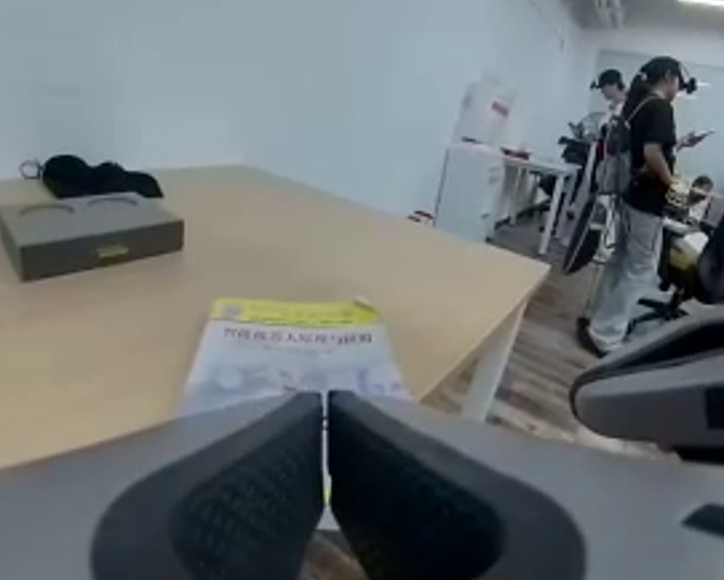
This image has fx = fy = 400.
Operator: How far does the camera sit from the spot at pixel x=375, y=418, in centimeters?
Robot: 10.2
Operator: How far is the spot at pixel x=340, y=314 from where the picture was taken, in centimeters?
Robot: 45.5
Operator: between the spot at pixel x=399, y=359 and the spot at pixel x=166, y=62 which is further from camera
Robot: spot at pixel x=166, y=62
Operator: Determine whether the spot at pixel x=1, y=372 is positioned farther from the camera than the spot at pixel x=554, y=76. True or false?
Robot: false
